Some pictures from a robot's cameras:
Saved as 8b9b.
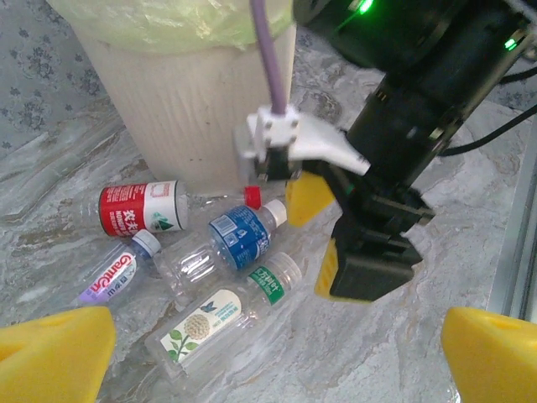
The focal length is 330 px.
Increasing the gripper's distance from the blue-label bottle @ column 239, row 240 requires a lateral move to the right.
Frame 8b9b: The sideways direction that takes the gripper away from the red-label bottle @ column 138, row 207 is right.
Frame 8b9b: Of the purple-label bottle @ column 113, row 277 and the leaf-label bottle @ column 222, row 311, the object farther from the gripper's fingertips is the purple-label bottle.
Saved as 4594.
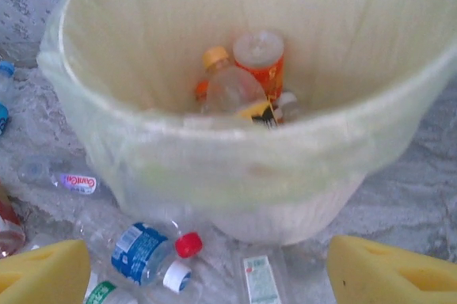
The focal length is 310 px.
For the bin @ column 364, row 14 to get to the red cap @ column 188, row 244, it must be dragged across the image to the left.
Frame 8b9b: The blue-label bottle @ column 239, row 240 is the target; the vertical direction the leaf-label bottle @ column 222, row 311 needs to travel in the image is up.
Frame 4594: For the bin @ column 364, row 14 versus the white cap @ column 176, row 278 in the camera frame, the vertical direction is up.
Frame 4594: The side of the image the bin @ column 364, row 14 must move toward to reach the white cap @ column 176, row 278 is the left.
